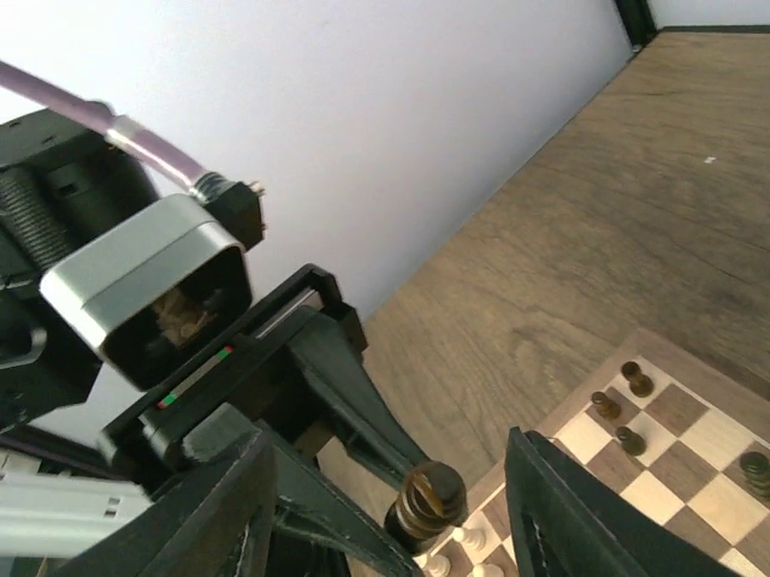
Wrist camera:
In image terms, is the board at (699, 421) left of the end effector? no
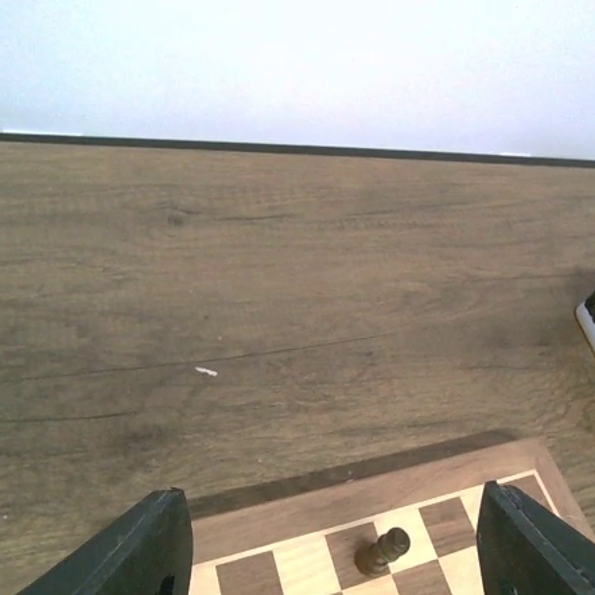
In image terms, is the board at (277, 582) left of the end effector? yes
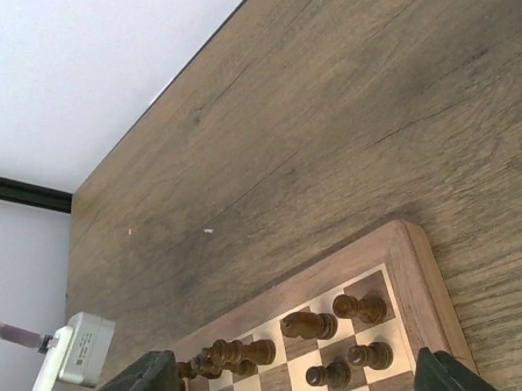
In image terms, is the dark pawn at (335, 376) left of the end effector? no
